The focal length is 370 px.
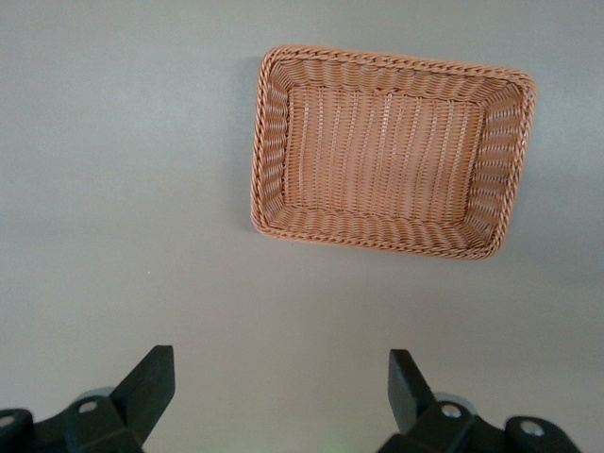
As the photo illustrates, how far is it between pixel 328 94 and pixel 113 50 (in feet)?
1.006

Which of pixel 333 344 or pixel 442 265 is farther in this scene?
pixel 333 344

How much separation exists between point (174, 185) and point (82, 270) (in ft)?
0.699

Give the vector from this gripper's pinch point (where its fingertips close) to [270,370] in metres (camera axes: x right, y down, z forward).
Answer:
(-0.048, 0.176, 0.456)

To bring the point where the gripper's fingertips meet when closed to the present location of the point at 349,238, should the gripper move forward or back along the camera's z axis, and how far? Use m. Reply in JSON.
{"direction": "forward", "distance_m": 0.340}

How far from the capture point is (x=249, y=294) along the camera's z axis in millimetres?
589

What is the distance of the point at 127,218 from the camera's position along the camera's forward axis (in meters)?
0.564

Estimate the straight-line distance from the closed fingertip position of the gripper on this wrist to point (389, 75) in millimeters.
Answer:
415

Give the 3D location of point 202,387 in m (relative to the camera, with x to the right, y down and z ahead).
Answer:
(-0.178, 0.273, 0.633)

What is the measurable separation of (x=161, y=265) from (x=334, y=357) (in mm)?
320

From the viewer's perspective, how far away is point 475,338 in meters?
0.594

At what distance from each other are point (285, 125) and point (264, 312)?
0.967 ft

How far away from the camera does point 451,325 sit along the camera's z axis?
1.936 ft

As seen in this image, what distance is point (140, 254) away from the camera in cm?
57.7

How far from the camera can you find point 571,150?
0.521m

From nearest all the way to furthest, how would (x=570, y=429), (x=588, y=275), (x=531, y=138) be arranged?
(x=531, y=138) < (x=588, y=275) < (x=570, y=429)

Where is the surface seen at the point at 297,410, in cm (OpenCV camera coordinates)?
(-1.3, 31.5, 63.8)

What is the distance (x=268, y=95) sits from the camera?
462 mm

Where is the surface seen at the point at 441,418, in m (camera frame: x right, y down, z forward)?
(0.038, 0.053, 0.102)

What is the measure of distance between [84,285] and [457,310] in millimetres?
606

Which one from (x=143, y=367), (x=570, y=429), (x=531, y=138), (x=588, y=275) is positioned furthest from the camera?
(x=570, y=429)

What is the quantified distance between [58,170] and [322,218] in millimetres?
405

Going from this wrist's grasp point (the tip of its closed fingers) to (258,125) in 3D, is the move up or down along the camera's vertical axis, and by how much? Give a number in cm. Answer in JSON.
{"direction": "up", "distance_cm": 19.5}

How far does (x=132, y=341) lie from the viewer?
2.019ft

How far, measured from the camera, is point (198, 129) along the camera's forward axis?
528 millimetres

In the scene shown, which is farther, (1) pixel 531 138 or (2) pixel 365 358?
(2) pixel 365 358
